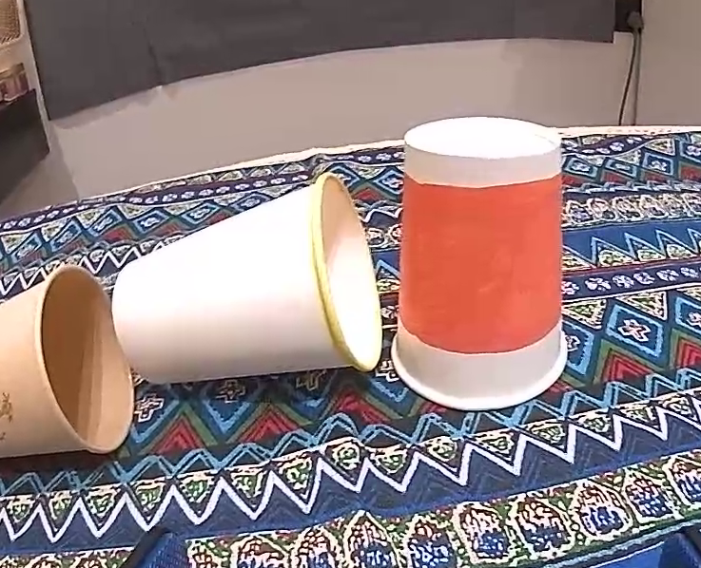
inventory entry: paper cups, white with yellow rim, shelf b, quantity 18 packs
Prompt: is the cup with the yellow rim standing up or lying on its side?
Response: lying on its side

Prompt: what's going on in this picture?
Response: a few paper cups are sitting on a table covered with a colorful zigzag-patterned cloth, some tipped over and one upside down.

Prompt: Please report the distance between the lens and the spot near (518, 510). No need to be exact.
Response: Roughly 163 millimetres

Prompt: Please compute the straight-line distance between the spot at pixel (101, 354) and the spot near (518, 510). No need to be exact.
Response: Roughly 173 millimetres

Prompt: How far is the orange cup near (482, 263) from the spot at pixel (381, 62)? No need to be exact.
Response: Roughly 989 millimetres

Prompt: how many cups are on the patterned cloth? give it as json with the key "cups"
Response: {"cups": 3}

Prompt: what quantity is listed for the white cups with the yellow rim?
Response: the entry lists 18 packs of them.

